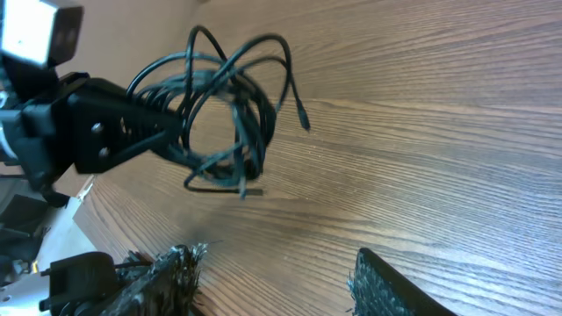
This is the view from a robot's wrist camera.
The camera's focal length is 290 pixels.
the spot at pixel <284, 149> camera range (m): 0.460
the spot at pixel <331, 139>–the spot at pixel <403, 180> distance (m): 0.122
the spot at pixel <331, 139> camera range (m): 0.417
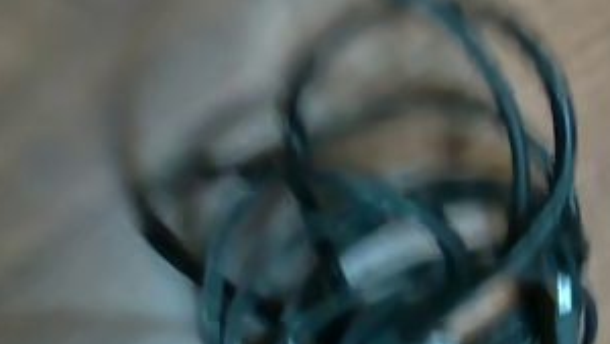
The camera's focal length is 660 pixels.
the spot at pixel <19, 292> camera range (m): 0.181
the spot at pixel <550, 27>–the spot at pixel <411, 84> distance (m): 0.043
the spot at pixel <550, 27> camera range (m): 0.189
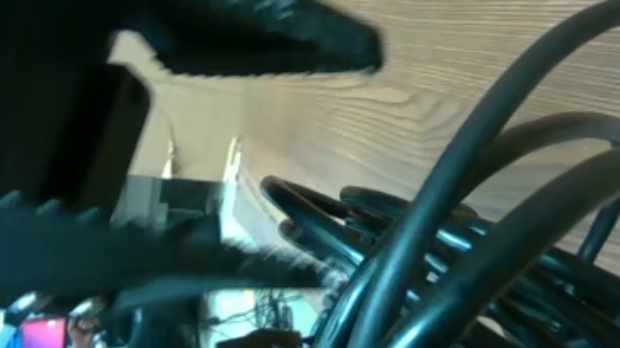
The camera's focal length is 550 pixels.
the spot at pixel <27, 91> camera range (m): 0.127
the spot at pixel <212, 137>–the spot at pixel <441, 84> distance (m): 0.548
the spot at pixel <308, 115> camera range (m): 0.682
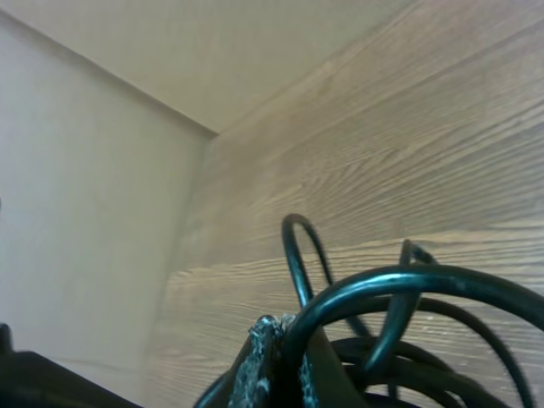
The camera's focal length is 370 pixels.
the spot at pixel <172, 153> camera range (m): 1.010
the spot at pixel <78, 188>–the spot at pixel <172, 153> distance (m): 0.247
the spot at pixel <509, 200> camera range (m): 0.314
